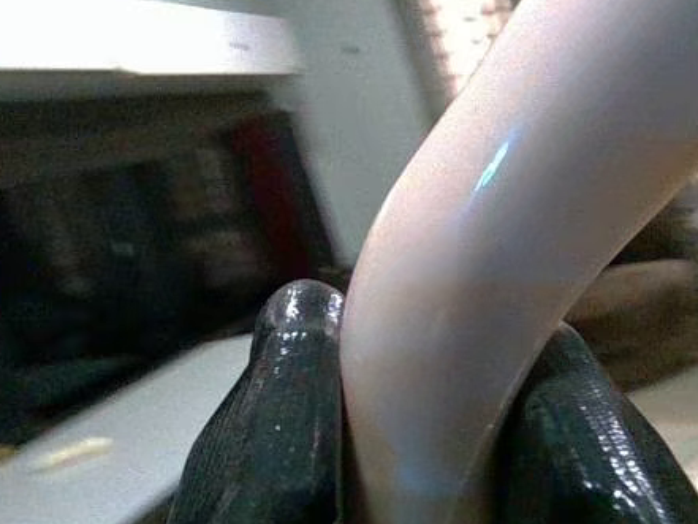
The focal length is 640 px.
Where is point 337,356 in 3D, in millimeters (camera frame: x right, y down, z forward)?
(-1, 10, 70)

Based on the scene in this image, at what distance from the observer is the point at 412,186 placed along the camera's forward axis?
6.6 cm

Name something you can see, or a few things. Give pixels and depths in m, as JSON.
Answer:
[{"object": "curved cream dustpan handle", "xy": [562, 151], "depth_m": 0.058}]

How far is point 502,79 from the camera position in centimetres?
6.2

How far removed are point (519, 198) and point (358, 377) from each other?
0.024 m

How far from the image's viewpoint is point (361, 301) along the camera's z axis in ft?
0.222

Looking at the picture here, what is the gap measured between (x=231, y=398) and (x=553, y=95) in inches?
1.72

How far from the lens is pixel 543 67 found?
0.059 metres

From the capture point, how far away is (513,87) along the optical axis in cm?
6.1

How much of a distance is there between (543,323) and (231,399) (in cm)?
3.3

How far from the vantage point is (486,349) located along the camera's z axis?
6.1cm

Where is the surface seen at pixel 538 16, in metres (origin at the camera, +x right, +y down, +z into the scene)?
(0.018, -0.024, 0.062)

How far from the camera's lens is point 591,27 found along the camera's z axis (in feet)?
0.191

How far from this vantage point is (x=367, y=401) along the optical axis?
2.59 inches
